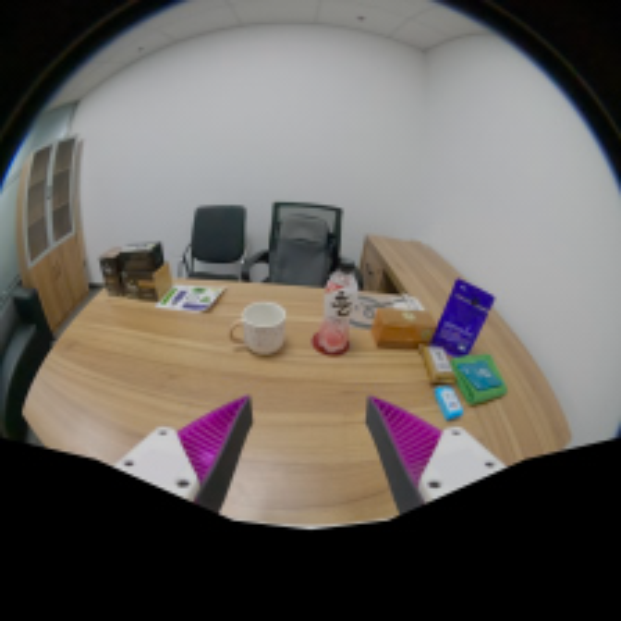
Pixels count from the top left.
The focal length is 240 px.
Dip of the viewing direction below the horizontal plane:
34°
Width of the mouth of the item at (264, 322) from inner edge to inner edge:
8.5 centimeters
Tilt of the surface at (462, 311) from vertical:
9°
